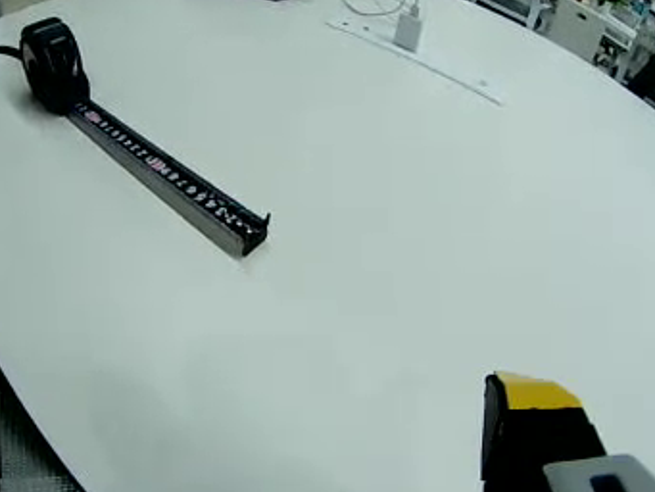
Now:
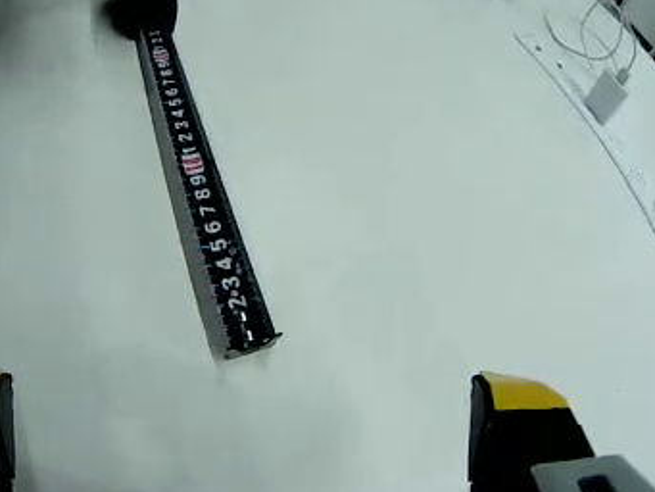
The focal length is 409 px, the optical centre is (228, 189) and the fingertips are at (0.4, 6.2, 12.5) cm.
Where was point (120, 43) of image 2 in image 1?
[55, 120]
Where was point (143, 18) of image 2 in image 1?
[67, 97]
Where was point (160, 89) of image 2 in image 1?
[107, 135]
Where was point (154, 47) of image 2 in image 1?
[84, 113]
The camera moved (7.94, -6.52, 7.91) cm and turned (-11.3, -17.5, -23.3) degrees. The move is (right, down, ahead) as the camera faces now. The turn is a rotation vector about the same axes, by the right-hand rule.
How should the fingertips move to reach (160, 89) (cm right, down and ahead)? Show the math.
Match in image 1: (107, 135)
Lens distortion: small
With the camera's turn undone = (107, 135) rotated by (11.3, 17.5, 23.3) degrees = (278, 35)
Parallax in x = 278 - 160 = 118 px
Pixels from centre = 278 - 228 = 50 px
Depth = (focal length * move right - pixels from centre * move ahead) / parallax = (409 * 7.94 - 50 * 7.91) / 118 = (3247.46 - 395.5) / 118 = 2851.96 / 118 = 24.2 cm
Right of the camera ≈ -4.2 cm
Down from the camera ≈ -6.1 cm
Offset = (right, down, depth) - fingertips = (-4.2, -6.1, 24.2) - (0.4, 6.2, 12.5) = (-4.6, -12.3, 11.7) cm
Would the fingertips close on that exact spot? no
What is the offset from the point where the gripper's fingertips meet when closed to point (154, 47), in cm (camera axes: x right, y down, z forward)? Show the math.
Match in image 1: (84, 113)
Lens distortion: small
With the camera's turn undone = (84, 113) rotated by (11.3, 17.5, 23.3) degrees = (265, 5)
Parallax in x = 265 - 154 = 111 px
Pixels from centre = 265 - 228 = 37 px
Depth = (focal length * move right - pixels from centre * move ahead) / parallax = (409 * 7.94 - 37 * 7.91) / 111 = (3247.46 - 292.67) / 111 = 2954.79 / 111 = 26.6 cm
Right of the camera ≈ -5.1 cm
Down from the camera ≈ -9.9 cm
Offset = (right, down, depth) - fingertips = (-5.1, -9.9, 26.6) - (0.4, 6.2, 12.5) = (-5.5, -16.1, 14.1) cm
Would the fingertips close on that exact spot? no
